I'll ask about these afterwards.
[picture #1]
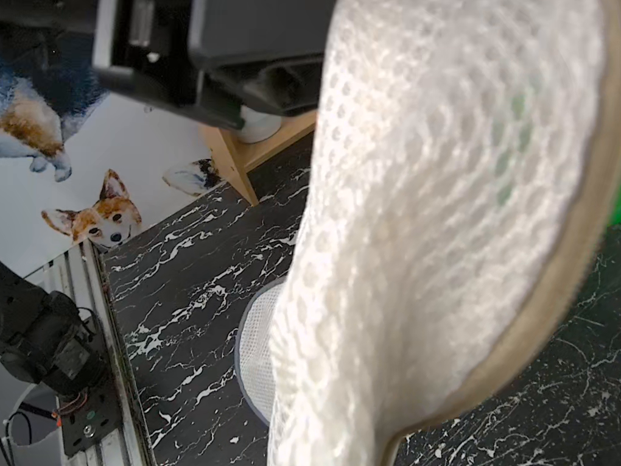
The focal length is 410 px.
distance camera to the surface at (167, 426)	51.0 cm
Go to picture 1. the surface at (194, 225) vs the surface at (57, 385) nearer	The surface at (57, 385)
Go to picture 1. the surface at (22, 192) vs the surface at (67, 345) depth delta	21.5 cm
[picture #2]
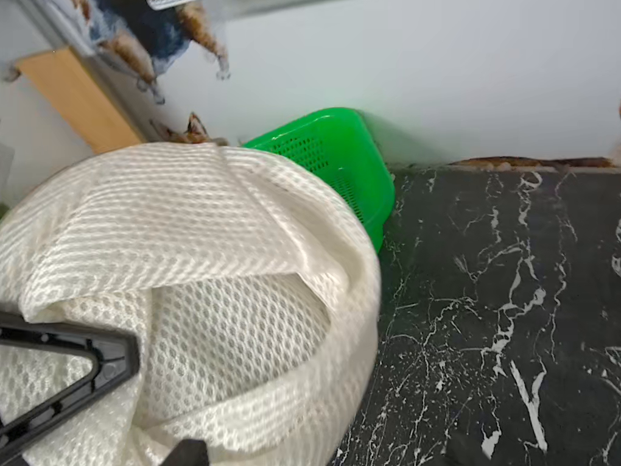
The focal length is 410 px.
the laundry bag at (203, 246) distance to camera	17.5 cm
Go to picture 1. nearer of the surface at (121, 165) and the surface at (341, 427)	The surface at (341, 427)
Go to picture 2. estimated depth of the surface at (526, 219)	52.2 cm
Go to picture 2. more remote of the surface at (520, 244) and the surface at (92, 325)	The surface at (520, 244)
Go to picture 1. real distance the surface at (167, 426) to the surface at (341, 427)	50.1 cm
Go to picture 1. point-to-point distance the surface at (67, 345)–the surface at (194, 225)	29.7 cm
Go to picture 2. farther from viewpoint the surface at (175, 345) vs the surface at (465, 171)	The surface at (465, 171)
